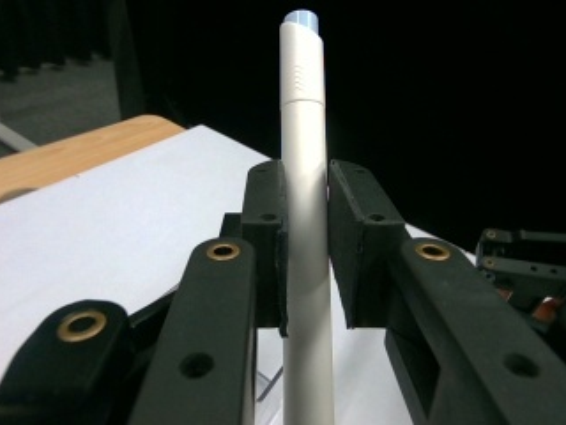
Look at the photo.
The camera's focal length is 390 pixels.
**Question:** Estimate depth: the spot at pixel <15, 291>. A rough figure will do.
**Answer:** It's 27 cm away.

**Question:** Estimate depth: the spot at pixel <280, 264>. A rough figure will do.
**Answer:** It's 8 cm away.

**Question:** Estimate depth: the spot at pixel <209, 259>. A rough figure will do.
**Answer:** It's 7 cm away.

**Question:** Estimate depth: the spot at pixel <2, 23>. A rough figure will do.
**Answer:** It's 184 cm away.

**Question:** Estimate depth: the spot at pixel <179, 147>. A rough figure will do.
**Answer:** It's 48 cm away.

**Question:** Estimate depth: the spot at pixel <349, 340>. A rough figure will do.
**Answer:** It's 30 cm away.

